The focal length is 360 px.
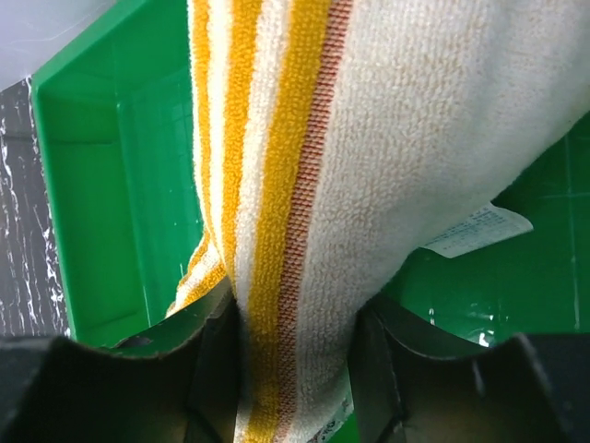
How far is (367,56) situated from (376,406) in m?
0.077

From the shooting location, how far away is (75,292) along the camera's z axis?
0.915ft

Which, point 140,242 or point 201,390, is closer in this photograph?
point 201,390

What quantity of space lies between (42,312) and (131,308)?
0.965ft

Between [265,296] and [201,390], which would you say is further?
[265,296]

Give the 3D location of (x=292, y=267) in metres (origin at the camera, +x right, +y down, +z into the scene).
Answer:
(-0.002, 0.011, 0.093)

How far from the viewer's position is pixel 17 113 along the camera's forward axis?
1.518ft

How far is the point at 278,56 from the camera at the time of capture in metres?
0.077

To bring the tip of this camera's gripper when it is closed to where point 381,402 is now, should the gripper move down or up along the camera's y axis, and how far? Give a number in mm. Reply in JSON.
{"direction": "down", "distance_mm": 19}

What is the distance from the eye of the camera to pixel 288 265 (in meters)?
0.093

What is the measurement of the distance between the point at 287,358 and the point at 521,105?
0.088m

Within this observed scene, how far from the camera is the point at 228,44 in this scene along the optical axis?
0.082 meters

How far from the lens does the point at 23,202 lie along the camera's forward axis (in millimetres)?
492

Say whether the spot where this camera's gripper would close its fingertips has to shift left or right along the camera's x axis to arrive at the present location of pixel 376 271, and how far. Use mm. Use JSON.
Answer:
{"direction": "right", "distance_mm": 23}

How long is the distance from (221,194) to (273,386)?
60 millimetres

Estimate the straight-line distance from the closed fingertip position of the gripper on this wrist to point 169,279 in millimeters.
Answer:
182

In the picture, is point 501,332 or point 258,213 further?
point 501,332

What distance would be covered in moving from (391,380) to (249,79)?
0.071m

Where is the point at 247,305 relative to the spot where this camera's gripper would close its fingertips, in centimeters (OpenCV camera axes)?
(-1.3, 0.3, -4.8)

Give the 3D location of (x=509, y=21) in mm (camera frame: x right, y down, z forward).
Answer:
(42, -40, 71)

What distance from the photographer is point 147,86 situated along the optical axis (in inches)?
11.01

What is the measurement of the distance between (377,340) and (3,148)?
2.076 ft

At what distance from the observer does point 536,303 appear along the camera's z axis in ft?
0.480

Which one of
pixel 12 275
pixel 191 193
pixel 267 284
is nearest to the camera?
pixel 267 284

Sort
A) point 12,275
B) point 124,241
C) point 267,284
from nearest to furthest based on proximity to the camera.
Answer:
point 267,284 → point 124,241 → point 12,275

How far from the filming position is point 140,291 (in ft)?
1.037

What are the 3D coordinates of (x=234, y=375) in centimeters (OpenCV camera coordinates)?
(-1.9, 4.5, 10.9)
